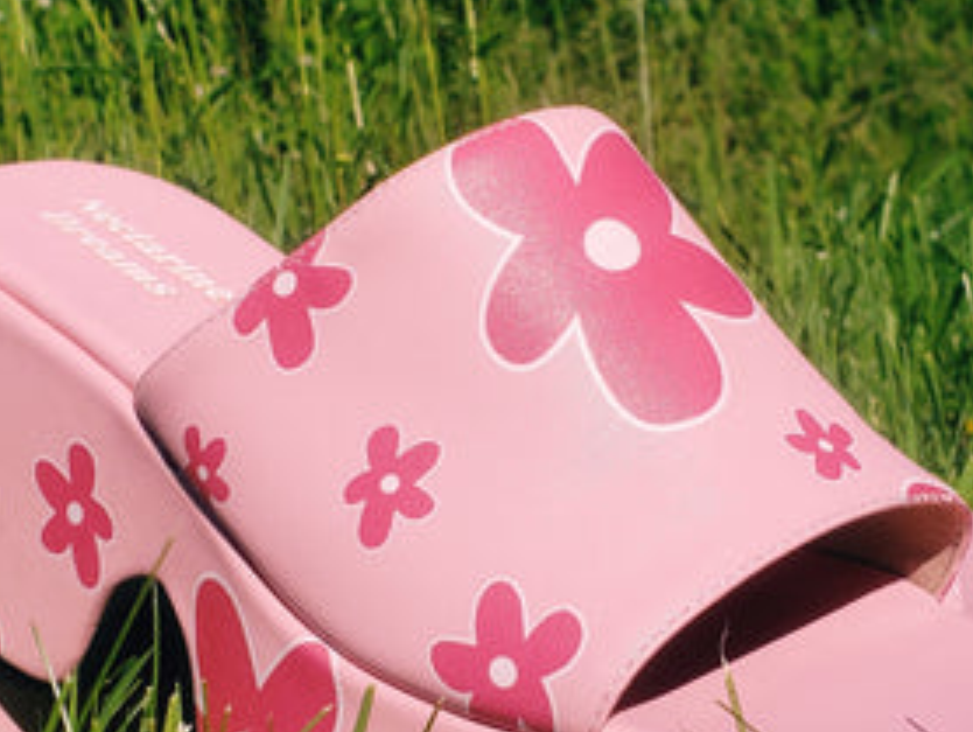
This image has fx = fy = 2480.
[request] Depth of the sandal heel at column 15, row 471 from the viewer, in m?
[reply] 0.528 m
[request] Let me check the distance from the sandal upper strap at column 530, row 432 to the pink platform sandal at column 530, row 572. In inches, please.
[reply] 1.1 in
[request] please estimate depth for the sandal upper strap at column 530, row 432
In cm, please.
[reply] 44.9 cm
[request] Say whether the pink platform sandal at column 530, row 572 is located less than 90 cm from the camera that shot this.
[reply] yep
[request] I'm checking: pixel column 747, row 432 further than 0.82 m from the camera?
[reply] nope
